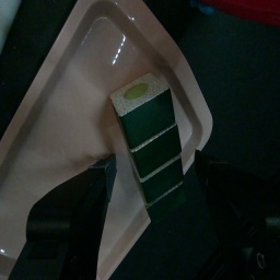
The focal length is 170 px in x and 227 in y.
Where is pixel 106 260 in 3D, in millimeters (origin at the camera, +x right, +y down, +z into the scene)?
(-43, 114, 214)

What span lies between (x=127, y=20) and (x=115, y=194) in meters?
0.126

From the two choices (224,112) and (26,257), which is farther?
(224,112)

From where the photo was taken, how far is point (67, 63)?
0.396ft

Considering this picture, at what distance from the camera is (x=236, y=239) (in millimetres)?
101

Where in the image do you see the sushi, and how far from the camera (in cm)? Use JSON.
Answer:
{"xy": [145, 131], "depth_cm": 12.3}

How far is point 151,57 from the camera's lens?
0.139 m

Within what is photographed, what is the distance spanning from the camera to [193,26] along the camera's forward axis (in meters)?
0.148

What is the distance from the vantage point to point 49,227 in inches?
2.81

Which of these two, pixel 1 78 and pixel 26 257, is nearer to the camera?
pixel 26 257

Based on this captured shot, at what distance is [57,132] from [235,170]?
5.13 inches

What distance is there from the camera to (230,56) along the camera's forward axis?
0.175 m

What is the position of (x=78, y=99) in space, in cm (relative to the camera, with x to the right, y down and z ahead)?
(-5.0, -2.4, 13.5)

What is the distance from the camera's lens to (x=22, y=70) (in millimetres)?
114

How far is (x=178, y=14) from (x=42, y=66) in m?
0.108

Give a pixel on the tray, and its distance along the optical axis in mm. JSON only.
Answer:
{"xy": [78, 98], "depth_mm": 134}

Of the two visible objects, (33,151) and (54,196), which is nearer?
(54,196)

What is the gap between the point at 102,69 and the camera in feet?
0.436

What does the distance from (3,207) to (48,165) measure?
0.149 feet
